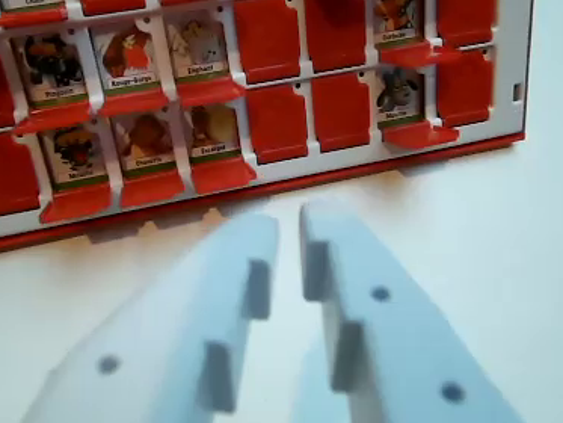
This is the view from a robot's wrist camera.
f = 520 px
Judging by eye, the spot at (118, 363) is 6.8 centimetres from the camera.
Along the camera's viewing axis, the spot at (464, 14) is 24.2 centimetres out.
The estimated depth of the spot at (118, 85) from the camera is 22.2 centimetres.
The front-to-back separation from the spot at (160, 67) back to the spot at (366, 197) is 4.7 centimetres.
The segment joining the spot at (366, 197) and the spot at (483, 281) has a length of 6.5 centimetres.
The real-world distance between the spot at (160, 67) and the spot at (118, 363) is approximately 17.5 centimetres.
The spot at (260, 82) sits 23.0 centimetres from the camera.
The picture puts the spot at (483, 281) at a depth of 25.4 centimetres.
